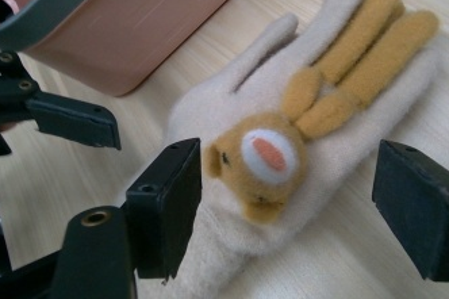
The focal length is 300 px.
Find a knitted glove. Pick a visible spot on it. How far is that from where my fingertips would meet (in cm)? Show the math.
Where the fingertips would meet: at (282, 153), depth ≈ 11.2 cm
Knitted glove: at (292, 112), depth ≈ 13.3 cm
Ahead = object depth - fingertip depth = 13.3 - 11.2 = 2.1 cm
Right of the fingertips ≈ 0.6 cm
Down from the fingertips ≈ -1.7 cm
Total distance = √(ahead² + right² + down²) = √(2.1² + 0.6² + (-1.7)²) = 2.8 cm
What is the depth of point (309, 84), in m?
0.137
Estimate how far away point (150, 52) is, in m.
0.216
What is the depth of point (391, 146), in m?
0.090
